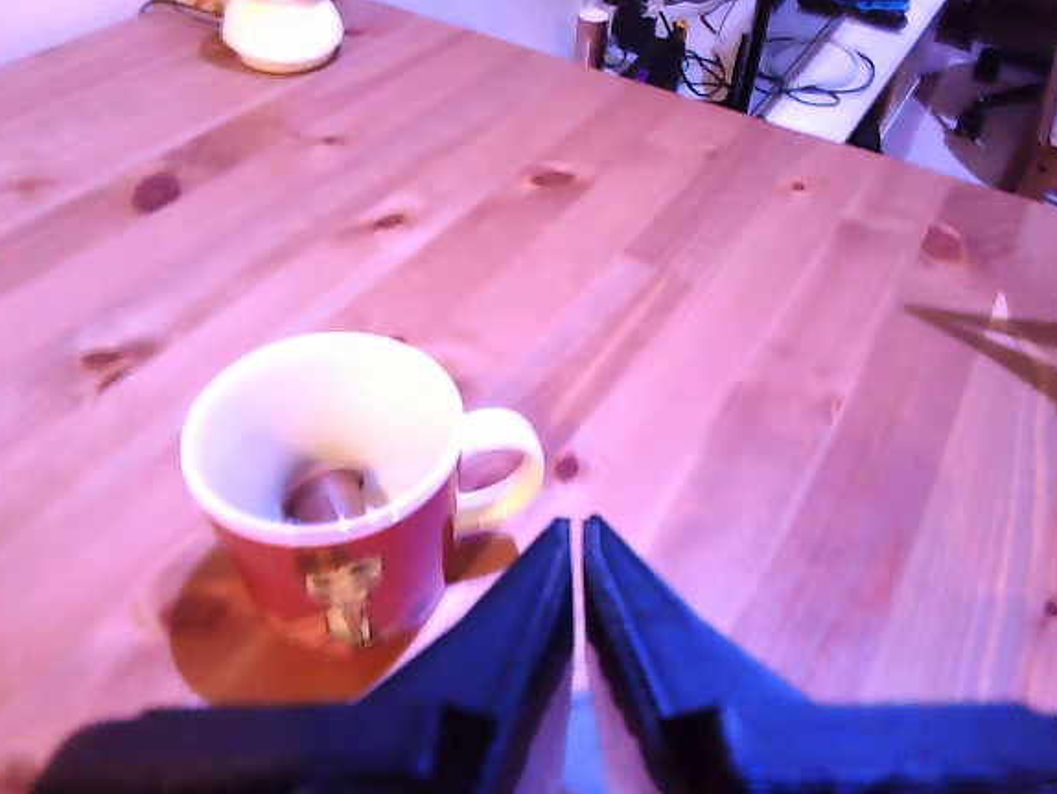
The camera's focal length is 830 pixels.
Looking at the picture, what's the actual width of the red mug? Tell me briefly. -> The span of the red mug from edge to edge is 9.3 centimetres.
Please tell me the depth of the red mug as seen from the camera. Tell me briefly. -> From the lens, the red mug is about 29.2 centimetres away.
